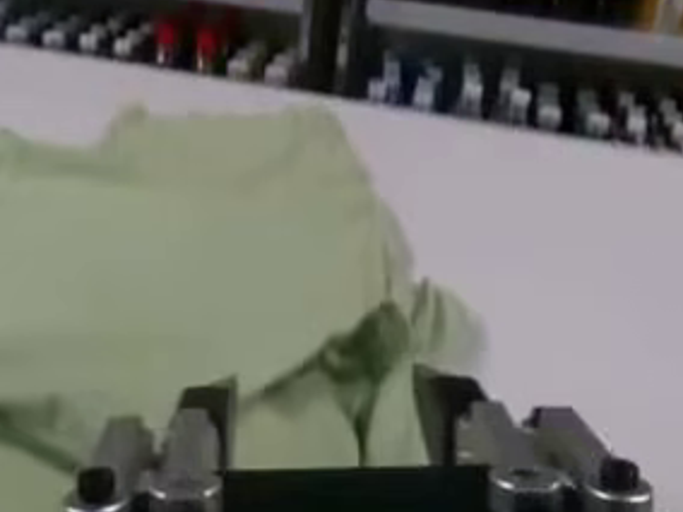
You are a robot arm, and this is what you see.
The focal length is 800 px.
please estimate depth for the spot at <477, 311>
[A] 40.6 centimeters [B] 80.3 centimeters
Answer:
A
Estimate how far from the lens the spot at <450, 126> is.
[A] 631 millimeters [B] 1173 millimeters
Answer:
A
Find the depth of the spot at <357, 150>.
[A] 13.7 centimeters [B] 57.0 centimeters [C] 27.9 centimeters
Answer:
B
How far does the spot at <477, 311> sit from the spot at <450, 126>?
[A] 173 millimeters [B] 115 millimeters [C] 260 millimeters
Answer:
C
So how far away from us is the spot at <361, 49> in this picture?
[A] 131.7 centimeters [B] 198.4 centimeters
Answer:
A
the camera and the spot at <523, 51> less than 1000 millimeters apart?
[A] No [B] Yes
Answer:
A
